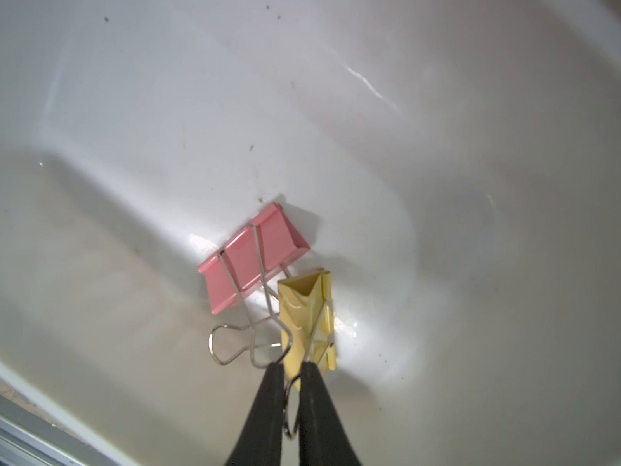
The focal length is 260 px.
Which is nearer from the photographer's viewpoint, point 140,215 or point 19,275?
point 19,275

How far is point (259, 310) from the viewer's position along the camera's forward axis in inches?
5.44

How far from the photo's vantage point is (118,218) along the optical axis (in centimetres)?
12.7

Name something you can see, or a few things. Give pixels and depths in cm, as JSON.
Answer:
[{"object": "yellow binder clip", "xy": [305, 314], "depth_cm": 11.6}, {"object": "pink binder clip", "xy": [250, 257], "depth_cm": 12.6}]

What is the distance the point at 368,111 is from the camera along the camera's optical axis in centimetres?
11.5

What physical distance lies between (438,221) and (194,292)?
125 millimetres

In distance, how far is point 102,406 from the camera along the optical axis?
0.087m

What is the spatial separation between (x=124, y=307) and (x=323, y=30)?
14.3 cm

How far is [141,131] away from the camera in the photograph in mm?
120

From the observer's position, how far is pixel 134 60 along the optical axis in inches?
4.41

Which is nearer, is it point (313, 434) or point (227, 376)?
point (313, 434)

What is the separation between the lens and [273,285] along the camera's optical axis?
13.4 centimetres

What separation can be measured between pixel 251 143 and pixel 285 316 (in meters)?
0.076

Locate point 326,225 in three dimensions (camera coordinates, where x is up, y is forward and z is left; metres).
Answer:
(0.003, 0.129, -0.007)

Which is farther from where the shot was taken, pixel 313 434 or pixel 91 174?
pixel 91 174

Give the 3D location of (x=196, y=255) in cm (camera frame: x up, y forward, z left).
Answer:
(-1.1, 13.3, 6.0)

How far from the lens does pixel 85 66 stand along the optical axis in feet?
0.369

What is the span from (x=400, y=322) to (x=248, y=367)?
8.1cm
